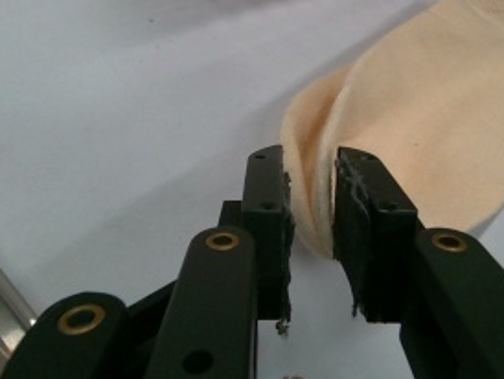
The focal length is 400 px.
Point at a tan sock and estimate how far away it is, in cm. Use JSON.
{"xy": [466, 94], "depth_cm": 17.9}
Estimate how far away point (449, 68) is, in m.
0.182
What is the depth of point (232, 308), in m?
0.057
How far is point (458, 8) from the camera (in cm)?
19.9
